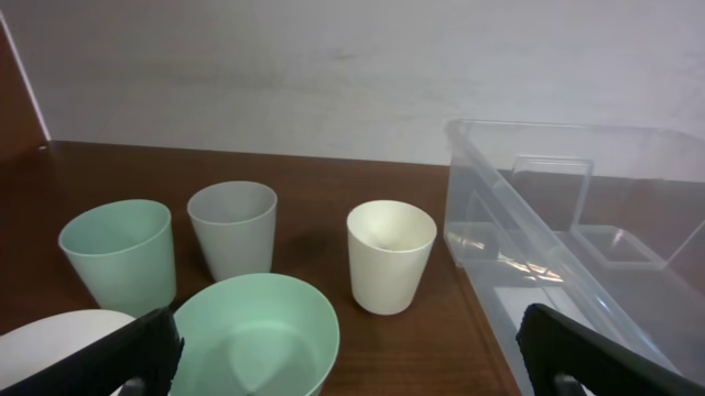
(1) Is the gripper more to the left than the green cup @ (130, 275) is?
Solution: no
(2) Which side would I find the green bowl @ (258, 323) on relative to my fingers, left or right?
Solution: Compared with the jaws, the green bowl @ (258, 323) is off to the left.
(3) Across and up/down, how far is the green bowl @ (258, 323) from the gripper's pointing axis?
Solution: To center the green bowl @ (258, 323) on the tool axis, the gripper moves 8.0 cm left and 15.5 cm down.
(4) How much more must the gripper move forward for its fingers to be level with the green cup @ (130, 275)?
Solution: For the fingertips to be even with the green cup @ (130, 275), the arm must advance 14.4 cm.
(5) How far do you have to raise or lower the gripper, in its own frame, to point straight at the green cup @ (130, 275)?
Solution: In the gripper's own frame, the vertical correction needed to align with the green cup @ (130, 275) is 9.8 cm down.
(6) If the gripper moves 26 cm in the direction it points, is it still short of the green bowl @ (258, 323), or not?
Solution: no
